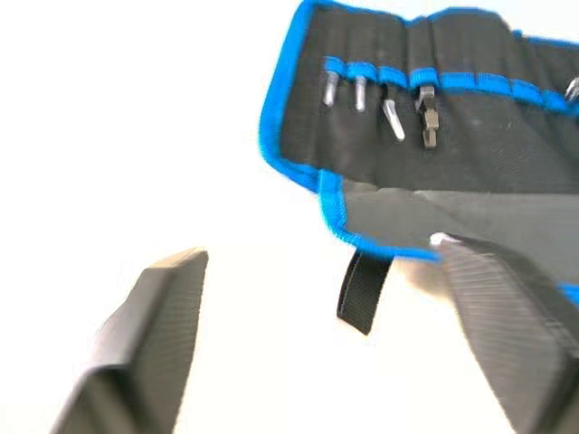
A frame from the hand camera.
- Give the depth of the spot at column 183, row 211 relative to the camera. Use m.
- about 0.153 m
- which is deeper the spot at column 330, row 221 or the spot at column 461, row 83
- the spot at column 461, row 83
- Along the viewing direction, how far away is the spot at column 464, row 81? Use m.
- about 0.199 m
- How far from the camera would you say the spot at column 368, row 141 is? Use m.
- about 0.177 m
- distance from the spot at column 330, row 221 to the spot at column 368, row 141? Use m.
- about 0.058 m
